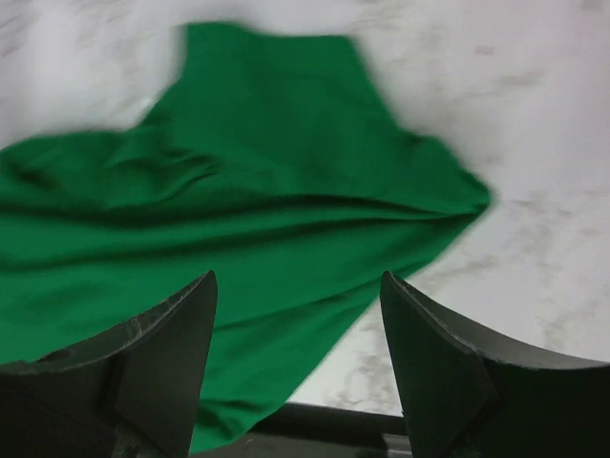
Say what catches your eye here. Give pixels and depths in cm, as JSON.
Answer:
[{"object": "green shirt", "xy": [238, 191], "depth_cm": 27.0}]

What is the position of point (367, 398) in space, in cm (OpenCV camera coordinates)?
(5.7, 15.4, 33.8)

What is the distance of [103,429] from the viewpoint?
65mm

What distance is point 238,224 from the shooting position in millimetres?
272

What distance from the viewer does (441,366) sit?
8.5cm

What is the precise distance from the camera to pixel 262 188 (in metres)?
0.272

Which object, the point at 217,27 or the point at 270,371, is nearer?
the point at 217,27

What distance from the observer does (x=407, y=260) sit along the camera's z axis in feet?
0.949

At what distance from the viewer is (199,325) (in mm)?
123

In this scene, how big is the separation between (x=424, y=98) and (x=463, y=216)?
0.093 metres

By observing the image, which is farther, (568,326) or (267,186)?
(568,326)

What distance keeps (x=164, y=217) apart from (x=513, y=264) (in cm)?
28.1

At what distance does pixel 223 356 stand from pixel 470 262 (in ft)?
0.706

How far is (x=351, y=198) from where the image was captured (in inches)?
10.93

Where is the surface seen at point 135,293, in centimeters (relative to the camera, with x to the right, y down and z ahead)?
(-12.8, 4.9, 28.1)

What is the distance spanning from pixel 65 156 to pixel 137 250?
8.0cm

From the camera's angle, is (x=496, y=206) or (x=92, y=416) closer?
(x=92, y=416)

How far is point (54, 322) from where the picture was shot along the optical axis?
280mm
